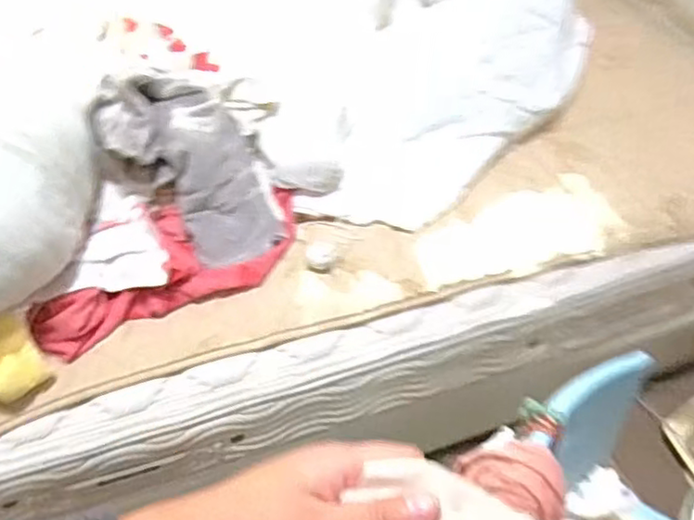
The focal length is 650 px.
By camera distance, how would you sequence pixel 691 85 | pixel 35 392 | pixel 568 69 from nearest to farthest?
pixel 35 392 → pixel 568 69 → pixel 691 85

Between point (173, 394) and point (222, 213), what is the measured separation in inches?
11.67

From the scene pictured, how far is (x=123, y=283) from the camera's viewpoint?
3.138ft

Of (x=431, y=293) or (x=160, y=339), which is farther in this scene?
(x=431, y=293)

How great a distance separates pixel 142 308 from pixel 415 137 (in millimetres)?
559

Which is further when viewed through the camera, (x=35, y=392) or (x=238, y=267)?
(x=238, y=267)

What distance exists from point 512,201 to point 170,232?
1.952ft

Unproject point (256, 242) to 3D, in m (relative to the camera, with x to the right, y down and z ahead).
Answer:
(-0.149, -0.028, 1.041)

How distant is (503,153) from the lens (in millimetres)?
1256

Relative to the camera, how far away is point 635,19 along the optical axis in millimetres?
1605

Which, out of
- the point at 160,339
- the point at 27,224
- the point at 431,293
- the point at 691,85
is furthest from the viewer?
the point at 691,85

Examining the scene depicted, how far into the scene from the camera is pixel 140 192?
3.395ft

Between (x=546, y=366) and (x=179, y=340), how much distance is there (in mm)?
692

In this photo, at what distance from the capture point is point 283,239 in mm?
1072

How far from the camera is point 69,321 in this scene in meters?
0.883

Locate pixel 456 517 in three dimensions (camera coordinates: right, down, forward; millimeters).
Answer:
(47, 114, 293)

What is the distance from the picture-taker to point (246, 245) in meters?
1.029

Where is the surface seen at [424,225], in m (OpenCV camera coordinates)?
(0.126, -0.058, 1.157)

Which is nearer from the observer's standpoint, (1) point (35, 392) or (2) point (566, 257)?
(1) point (35, 392)

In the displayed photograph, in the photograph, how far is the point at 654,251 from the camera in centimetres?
119.7

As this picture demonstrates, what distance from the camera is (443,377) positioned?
3.621 ft

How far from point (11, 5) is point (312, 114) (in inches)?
34.08

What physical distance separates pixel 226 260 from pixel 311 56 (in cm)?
44.0
